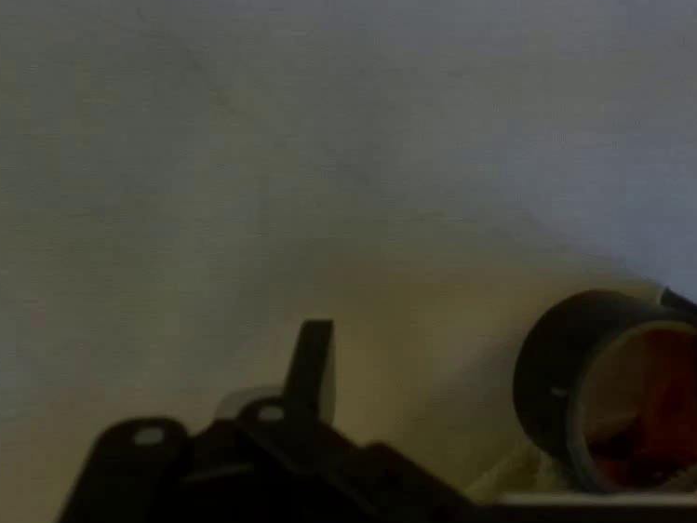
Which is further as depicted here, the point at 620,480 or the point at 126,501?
the point at 620,480

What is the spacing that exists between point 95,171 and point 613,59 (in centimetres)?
13.4

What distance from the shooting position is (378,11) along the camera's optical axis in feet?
0.541

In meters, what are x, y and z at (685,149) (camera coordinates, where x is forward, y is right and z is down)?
(0.167, 0.085, -0.028)

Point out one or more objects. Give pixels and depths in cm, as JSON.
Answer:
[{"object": "hollow dark cylinder", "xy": [588, 385], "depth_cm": 15.6}]

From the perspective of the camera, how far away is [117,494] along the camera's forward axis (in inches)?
3.81

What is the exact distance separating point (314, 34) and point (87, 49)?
56mm

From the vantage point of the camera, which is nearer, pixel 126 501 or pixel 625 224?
pixel 126 501

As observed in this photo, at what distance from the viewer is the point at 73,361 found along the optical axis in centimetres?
19.6

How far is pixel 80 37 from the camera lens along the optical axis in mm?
172

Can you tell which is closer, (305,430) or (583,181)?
(305,430)

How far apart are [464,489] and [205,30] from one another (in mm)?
144

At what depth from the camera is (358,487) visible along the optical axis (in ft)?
0.295

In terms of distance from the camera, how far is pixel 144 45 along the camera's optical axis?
0.563 ft

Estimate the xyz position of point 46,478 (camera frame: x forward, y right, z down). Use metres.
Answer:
(0.207, -0.088, 0.063)

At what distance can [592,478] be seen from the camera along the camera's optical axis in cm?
15.9

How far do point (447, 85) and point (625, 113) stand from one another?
1.79 inches

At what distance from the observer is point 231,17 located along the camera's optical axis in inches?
6.62
